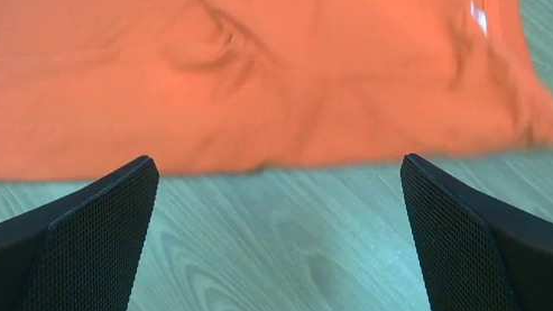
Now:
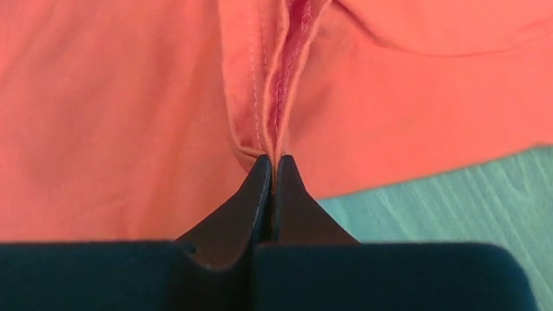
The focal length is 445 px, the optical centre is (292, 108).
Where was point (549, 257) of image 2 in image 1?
out of view
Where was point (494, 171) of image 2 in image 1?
out of view
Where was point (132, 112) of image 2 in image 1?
[313, 10]
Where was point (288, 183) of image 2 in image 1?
on the gripper
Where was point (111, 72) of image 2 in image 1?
out of view
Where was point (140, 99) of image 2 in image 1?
[316, 2]
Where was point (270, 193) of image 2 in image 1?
on the gripper
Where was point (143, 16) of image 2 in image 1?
out of view
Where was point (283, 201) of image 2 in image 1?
on the gripper
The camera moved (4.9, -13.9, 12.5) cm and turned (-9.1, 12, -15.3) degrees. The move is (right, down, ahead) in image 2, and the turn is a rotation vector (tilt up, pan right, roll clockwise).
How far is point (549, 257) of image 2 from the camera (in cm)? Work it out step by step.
In image 1: out of view, so can't triangulate
Depth ≈ 27.0 cm
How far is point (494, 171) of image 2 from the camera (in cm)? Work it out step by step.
In image 1: out of view, so can't triangulate
Depth ≈ 26.4 cm
